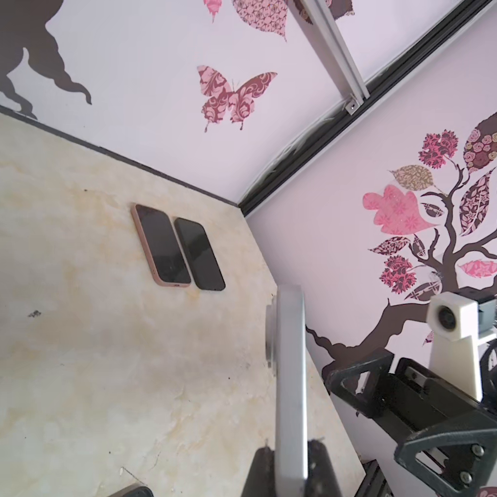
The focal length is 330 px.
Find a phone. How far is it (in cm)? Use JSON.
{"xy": [191, 233], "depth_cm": 64.6}
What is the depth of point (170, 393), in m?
0.434
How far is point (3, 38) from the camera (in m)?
0.426
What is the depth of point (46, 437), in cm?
30.3
